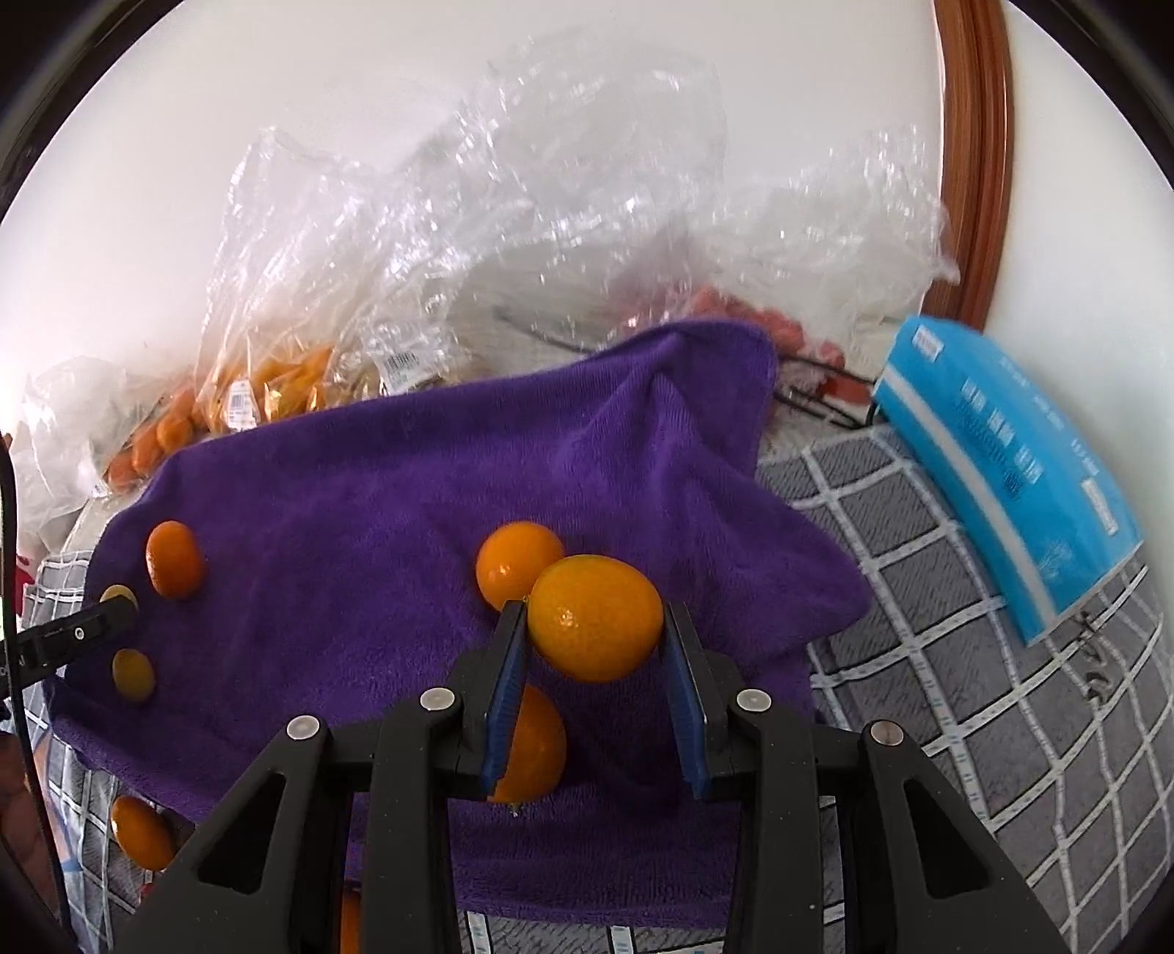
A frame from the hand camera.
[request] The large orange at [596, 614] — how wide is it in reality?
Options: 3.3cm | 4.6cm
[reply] 3.3cm
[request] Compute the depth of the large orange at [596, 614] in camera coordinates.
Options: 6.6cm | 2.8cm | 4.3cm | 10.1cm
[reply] 10.1cm
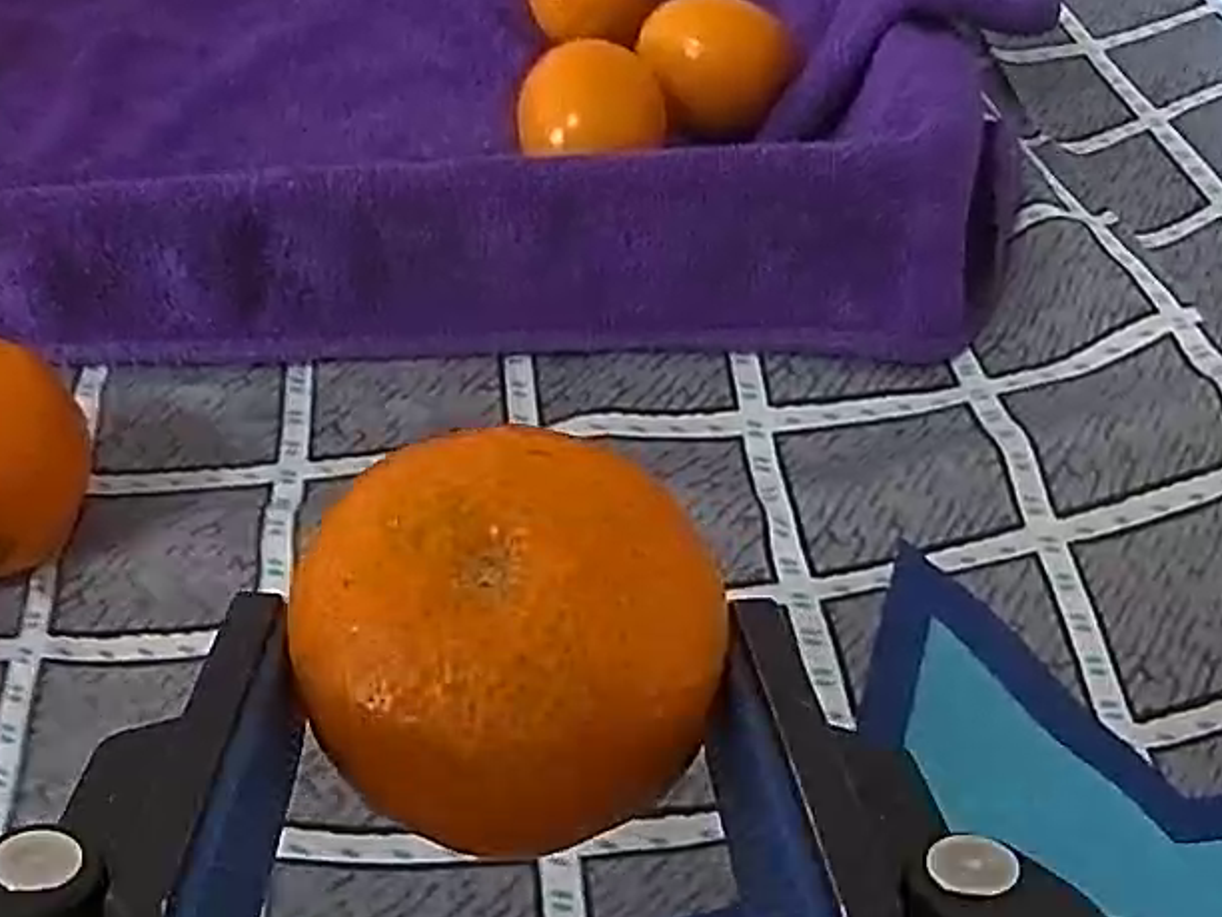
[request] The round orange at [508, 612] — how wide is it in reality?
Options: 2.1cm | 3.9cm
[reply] 3.9cm
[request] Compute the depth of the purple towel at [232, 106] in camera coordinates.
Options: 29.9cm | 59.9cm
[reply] 29.9cm
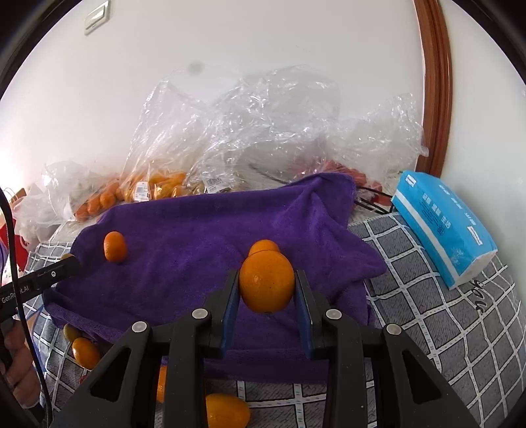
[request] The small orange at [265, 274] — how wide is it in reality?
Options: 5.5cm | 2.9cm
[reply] 2.9cm
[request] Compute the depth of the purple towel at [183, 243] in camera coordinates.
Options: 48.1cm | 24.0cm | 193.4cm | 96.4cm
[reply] 24.0cm
